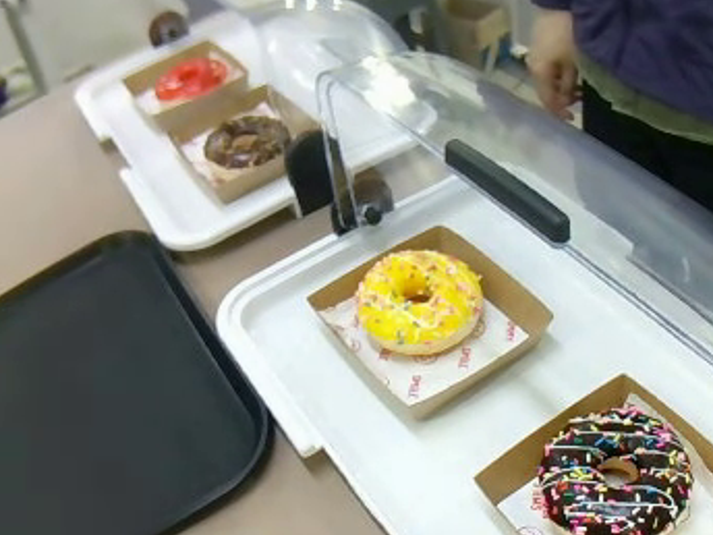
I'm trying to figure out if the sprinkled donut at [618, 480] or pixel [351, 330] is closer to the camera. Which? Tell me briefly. The sprinkled donut at [618, 480] is closer to the camera.
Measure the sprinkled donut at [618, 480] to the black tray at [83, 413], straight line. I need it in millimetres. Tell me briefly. Close to 438 millimetres.
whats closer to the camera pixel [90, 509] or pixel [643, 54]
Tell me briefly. Going with pixel [90, 509].
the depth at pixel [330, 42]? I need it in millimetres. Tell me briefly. I'd estimate 644 millimetres.
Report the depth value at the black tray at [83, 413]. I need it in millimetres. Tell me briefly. The camera is 615 millimetres from the black tray at [83, 413].
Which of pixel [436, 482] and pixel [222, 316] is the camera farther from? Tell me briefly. Pixel [222, 316] is deeper.
